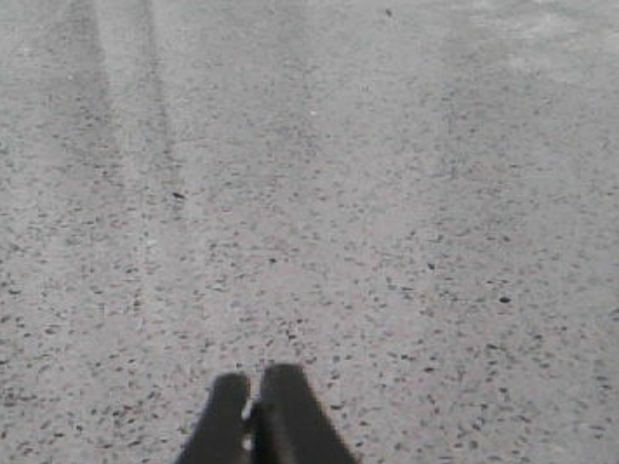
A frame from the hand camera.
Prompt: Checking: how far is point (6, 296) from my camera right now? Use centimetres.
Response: about 26.5 centimetres

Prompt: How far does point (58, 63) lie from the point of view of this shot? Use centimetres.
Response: about 44.8 centimetres

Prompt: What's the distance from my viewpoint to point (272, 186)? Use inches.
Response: about 13.1 inches

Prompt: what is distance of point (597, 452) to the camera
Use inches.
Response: about 8.5 inches

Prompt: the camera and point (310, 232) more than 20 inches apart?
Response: no

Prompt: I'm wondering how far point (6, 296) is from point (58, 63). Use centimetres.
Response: about 21.7 centimetres

